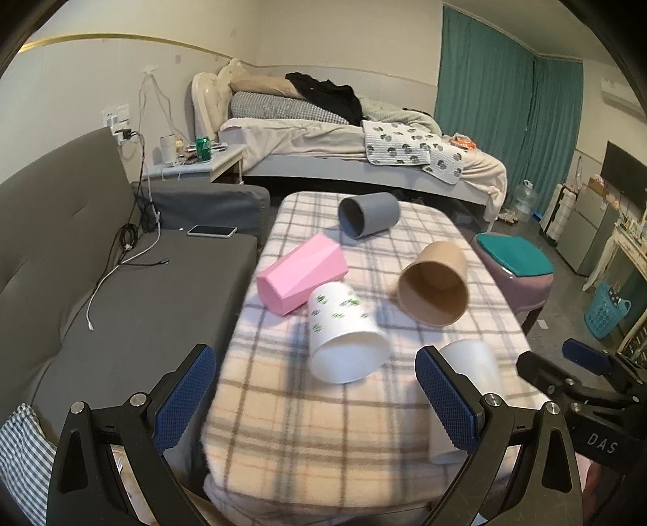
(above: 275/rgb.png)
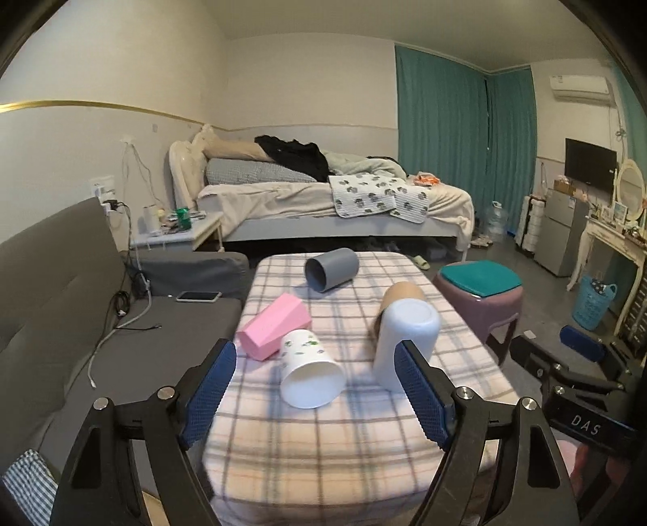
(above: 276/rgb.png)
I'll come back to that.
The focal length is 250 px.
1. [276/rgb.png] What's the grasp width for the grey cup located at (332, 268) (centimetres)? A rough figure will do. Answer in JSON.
{"value_cm": 7}
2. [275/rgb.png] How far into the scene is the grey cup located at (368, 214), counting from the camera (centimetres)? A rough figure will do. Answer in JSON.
{"value_cm": 39}
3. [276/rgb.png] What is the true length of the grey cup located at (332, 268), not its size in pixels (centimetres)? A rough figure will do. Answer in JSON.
{"value_cm": 12}
